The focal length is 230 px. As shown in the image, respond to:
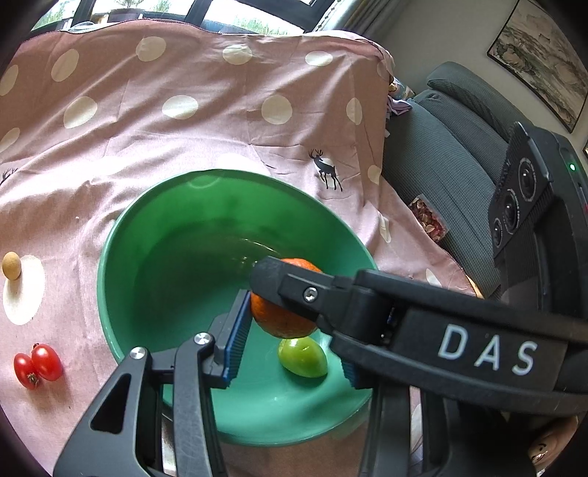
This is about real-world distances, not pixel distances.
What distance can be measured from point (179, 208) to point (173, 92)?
319 millimetres

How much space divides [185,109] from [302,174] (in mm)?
255

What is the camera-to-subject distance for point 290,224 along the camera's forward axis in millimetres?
230

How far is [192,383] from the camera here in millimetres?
55

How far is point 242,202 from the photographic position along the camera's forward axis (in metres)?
0.212

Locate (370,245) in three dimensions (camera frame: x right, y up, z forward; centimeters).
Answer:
(12.2, -0.8, 35.3)

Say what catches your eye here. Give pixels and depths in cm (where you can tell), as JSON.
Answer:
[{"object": "snack packet", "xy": [430, 220], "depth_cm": 48.4}, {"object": "tan ball", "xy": [11, 265]}, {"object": "green bowl", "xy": [105, 253], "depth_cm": 8.9}, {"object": "green fruit", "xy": [303, 358], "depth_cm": 15.7}, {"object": "grey sofa", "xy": [448, 158], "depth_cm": 54.5}, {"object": "orange", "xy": [283, 319], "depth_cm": 9.9}]

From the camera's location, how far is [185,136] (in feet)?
1.027

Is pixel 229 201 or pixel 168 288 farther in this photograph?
pixel 229 201

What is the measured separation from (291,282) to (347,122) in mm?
487

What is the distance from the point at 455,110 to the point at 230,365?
0.995 meters

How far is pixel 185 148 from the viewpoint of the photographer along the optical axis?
0.970ft

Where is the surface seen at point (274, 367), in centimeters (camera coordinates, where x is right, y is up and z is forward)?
(-1.7, -10.6, 16.6)

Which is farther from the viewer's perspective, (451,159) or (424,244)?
(451,159)

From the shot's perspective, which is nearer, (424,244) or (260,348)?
(260,348)

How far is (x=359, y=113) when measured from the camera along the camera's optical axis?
467mm

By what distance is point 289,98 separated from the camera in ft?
1.363

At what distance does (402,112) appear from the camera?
61.5cm
